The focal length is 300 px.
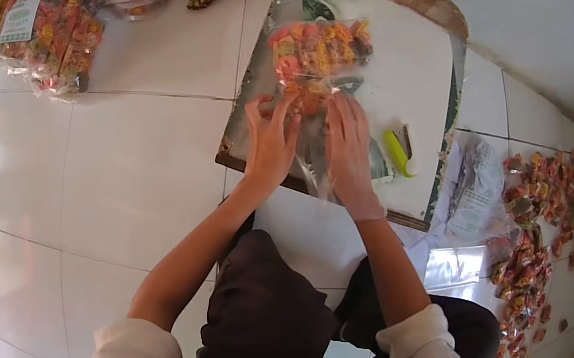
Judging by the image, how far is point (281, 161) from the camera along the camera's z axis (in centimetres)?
40.4

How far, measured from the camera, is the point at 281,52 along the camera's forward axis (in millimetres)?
420

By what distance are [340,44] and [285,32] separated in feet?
0.285

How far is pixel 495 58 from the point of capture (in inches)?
27.77

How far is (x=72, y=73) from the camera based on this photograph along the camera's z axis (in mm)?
497

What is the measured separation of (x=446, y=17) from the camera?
459 mm

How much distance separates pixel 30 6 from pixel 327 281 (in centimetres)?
85.7

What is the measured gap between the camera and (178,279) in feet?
0.996

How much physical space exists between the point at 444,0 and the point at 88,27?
0.770m

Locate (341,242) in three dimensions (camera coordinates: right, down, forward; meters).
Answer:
(0.122, 0.142, 0.652)

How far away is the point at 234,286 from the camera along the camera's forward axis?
0.914 feet

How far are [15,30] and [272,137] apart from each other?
0.532 metres

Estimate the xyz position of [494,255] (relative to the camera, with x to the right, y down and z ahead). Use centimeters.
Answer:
(58.0, 21.9, 66.5)

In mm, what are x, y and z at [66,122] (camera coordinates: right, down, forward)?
(-1109, -270, 1207)

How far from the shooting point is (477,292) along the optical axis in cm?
71.4

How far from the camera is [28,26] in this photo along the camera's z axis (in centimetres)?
34.1

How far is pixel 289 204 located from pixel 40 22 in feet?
2.056

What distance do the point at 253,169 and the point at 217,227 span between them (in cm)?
9.2
